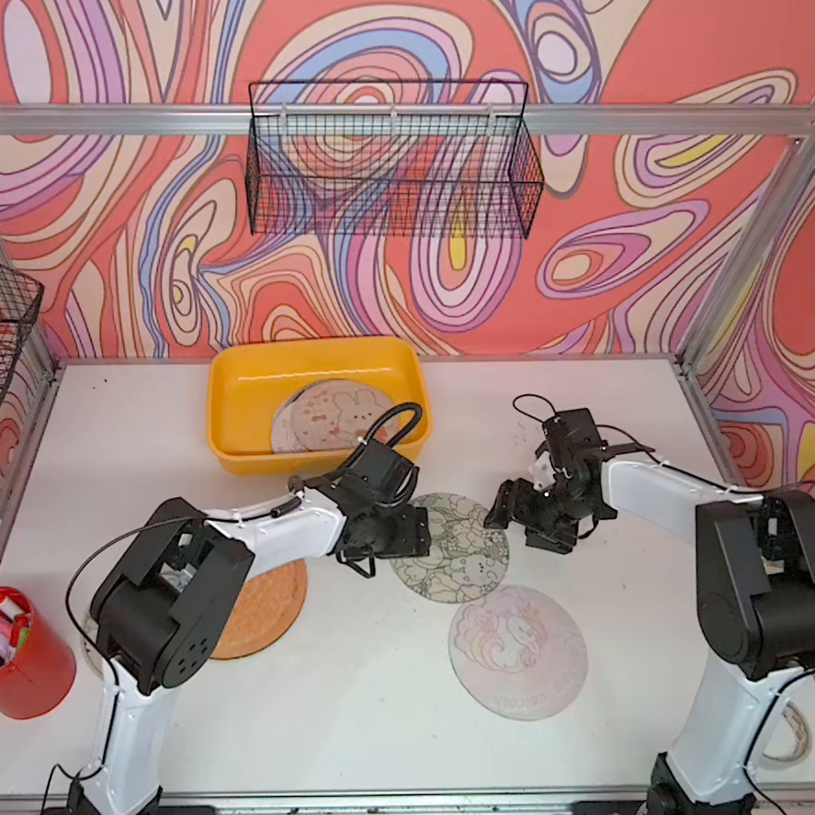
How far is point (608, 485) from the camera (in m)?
0.716
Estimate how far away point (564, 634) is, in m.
0.902
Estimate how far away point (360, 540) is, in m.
0.760
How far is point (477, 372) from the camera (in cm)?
121.9
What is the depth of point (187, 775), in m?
0.869
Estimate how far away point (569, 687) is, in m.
0.865
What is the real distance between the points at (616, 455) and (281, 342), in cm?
68.1
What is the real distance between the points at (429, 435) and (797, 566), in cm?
55.0
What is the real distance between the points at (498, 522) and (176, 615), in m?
0.509
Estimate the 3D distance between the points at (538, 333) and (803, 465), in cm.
46.3
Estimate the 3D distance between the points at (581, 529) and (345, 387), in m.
0.448
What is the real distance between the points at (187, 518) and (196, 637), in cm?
9.7
